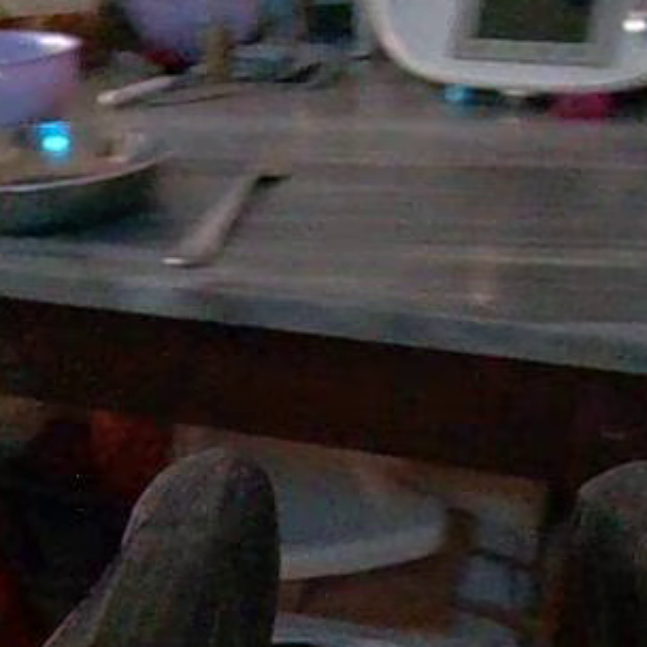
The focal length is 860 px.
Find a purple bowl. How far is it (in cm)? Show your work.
Position in the image: (169, 11)
Edges: (128, 21), (260, 21)
Span in pixels = 260 - 128 = 132 px
True span ≈ 13.1 cm
Distance = focal length · true span / span in pixels = 860 · 13.1 / 132 = 85.3 cm
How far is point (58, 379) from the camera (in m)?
0.45
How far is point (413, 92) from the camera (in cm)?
73.5
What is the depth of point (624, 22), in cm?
64.3
